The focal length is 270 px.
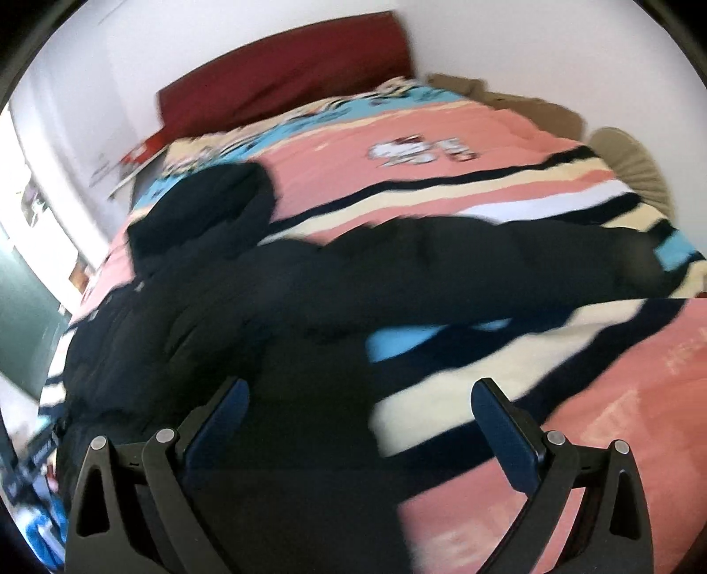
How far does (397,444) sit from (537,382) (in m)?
0.12

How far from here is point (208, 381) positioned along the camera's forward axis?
221 millimetres

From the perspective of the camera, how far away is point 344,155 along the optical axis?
0.60 m

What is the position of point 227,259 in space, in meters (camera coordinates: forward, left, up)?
(0.344, 0.183, 0.057)

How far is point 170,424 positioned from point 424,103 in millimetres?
1149

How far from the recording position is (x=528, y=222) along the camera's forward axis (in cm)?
26.8

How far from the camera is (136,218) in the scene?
0.77 metres

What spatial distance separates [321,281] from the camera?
258 millimetres

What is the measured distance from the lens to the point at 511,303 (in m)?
0.20

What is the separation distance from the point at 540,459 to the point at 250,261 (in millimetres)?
336

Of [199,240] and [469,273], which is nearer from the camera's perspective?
[469,273]

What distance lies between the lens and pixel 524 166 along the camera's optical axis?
405 millimetres

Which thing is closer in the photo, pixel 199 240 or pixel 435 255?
pixel 435 255

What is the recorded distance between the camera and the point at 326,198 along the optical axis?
0.47m

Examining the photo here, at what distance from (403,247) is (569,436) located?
0.687ft

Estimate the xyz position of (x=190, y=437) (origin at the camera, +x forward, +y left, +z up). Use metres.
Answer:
(0.065, 0.052, -0.042)

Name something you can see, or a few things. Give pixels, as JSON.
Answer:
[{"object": "cuff", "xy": [636, 261]}]

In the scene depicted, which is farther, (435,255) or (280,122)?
(280,122)
